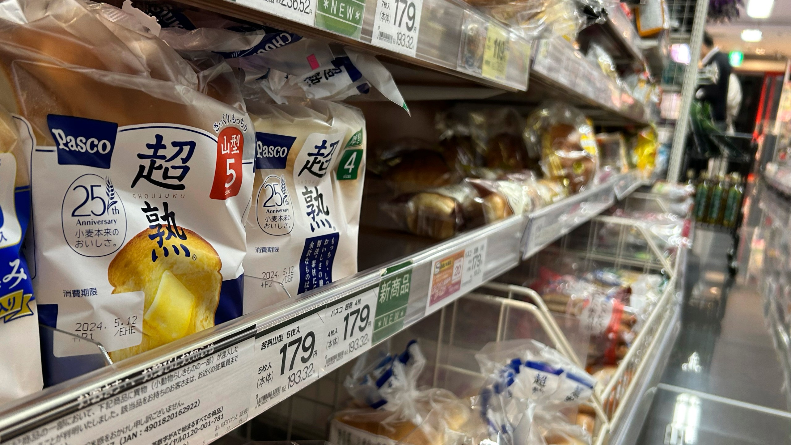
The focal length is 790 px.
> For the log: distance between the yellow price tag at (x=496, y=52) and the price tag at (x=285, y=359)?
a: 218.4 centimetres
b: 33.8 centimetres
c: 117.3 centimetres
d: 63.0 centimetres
b
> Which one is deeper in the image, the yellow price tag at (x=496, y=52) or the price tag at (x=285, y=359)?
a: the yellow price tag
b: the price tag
a
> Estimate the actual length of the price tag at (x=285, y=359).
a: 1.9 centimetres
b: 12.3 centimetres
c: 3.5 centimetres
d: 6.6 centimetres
d
